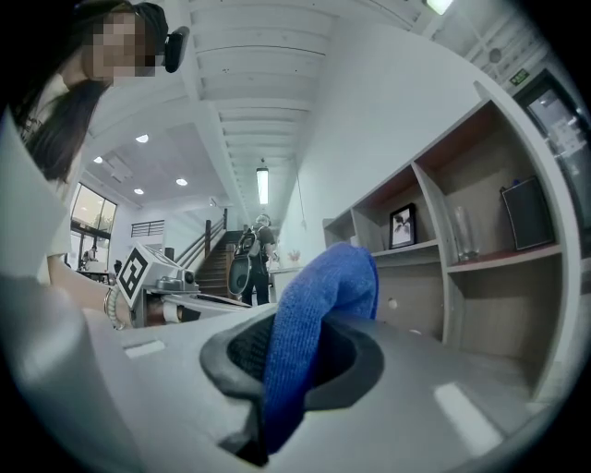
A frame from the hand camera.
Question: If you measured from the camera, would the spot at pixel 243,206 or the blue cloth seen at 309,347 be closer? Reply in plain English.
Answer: Of the spot at pixel 243,206 and the blue cloth seen at 309,347, the shallower in depth is the blue cloth seen at 309,347.

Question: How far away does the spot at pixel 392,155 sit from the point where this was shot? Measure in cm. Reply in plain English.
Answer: Looking through the camera, the spot at pixel 392,155 is about 47.5 cm away.

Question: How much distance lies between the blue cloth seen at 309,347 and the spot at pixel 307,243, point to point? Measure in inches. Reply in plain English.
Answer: Straight-line distance, the blue cloth seen at 309,347 to the spot at pixel 307,243: 70.6 in.

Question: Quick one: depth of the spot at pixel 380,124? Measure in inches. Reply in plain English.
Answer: The camera is separated from the spot at pixel 380,124 by 19.3 in.

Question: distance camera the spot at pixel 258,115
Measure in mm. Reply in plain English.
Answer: In camera coordinates, the spot at pixel 258,115 has a depth of 1478 mm.

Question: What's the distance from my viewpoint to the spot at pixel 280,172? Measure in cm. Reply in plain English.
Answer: From the viewpoint of this photo, the spot at pixel 280,172 is 267.1 cm away.

